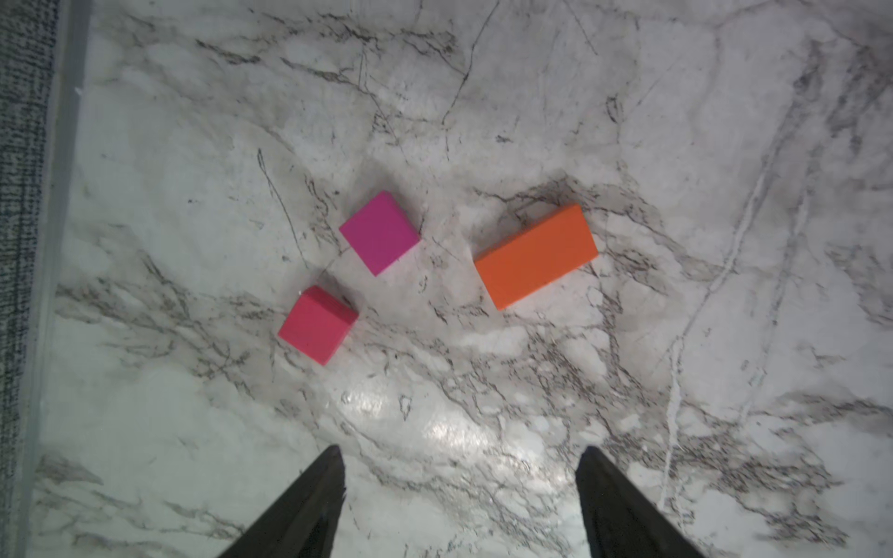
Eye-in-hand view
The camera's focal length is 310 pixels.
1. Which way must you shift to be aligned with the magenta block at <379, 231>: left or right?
I'm going with left.
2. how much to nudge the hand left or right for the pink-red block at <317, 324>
For the pink-red block at <317, 324>: 7.5 centimetres to the left.
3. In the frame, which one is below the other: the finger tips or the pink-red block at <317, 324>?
The finger tips appear below the pink-red block at <317, 324> in the frame.
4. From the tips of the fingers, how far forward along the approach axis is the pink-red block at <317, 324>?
8.2 centimetres forward.
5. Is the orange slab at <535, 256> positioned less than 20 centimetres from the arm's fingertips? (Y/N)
Y
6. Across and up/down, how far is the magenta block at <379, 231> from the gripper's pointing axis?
The in-plane displacement from the gripper axis to the magenta block at <379, 231> amounts to 3.9 centimetres to the left and 4.0 centimetres up.
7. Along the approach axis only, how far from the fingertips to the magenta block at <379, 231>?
Looks like 9.3 centimetres.
